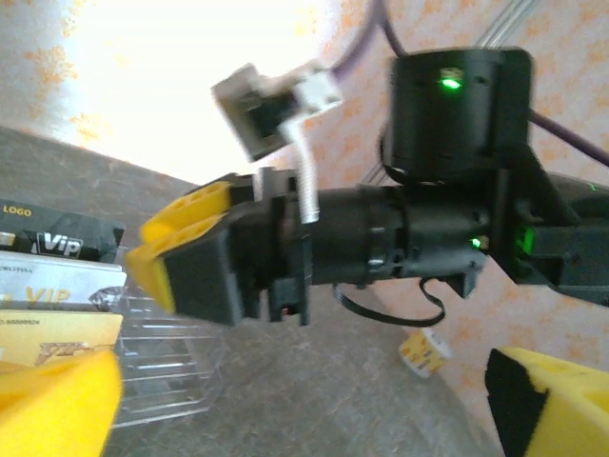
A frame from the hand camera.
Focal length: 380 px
Prompt: how far forward along the tool axis is the gold card at column 36, row 338 relative to the finger tips
Report lengths in cm.
Response: Roughly 12.5 cm.

Prompt: Is the gold card at column 36, row 338 left or right of the gripper, and by how much (cm)?
Response: 18.5 cm left.

